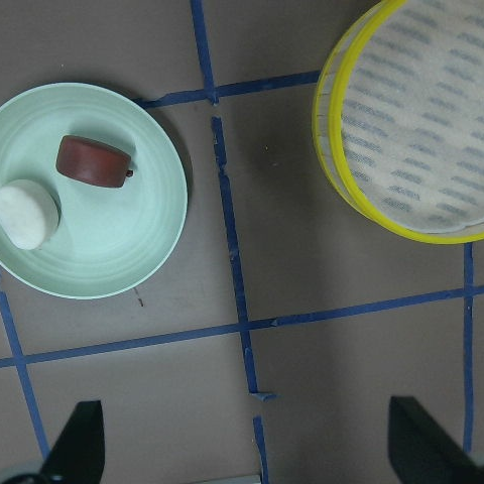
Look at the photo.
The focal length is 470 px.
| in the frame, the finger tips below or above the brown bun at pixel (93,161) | below |
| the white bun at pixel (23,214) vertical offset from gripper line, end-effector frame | up: 55 mm |
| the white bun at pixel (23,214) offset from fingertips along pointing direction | 259 mm |
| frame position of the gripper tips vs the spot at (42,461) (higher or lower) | higher |
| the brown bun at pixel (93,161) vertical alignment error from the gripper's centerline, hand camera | up: 100 mm |
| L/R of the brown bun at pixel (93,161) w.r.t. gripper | left |
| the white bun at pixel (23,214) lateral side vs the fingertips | left |
